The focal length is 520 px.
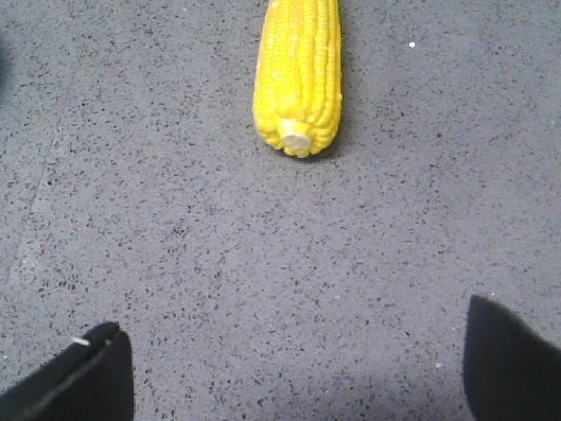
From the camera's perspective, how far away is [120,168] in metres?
0.31

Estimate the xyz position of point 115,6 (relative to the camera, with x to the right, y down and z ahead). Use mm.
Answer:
(-120, -148, 387)

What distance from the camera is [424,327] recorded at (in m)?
0.26

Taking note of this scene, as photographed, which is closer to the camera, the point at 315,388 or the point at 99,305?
the point at 315,388

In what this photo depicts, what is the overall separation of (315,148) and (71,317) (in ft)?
0.51

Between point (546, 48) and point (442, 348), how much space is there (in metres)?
0.24

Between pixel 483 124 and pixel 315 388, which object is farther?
pixel 483 124

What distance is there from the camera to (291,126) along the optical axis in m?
0.28

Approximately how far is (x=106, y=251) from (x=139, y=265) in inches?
0.80

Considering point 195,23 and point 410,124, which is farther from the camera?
point 195,23

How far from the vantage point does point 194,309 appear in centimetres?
26.6

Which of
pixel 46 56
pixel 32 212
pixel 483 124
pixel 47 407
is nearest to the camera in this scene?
pixel 47 407

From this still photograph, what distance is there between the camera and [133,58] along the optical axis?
1.177 ft

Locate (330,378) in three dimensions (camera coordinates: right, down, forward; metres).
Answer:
(0.024, 0.080, 0.248)

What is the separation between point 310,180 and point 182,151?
0.08 meters

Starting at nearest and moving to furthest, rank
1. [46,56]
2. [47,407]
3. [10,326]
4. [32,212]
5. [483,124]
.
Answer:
1. [47,407]
2. [10,326]
3. [32,212]
4. [483,124]
5. [46,56]

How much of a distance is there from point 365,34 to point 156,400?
0.903 feet

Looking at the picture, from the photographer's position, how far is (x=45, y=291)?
272 millimetres

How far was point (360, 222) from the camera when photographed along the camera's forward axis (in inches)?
11.48

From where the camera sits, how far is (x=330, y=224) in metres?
0.29

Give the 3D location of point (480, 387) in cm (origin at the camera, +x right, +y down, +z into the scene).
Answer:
(4.2, 3.7, 10.8)

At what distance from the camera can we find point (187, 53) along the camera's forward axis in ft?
1.19

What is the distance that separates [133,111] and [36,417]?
27.8 cm
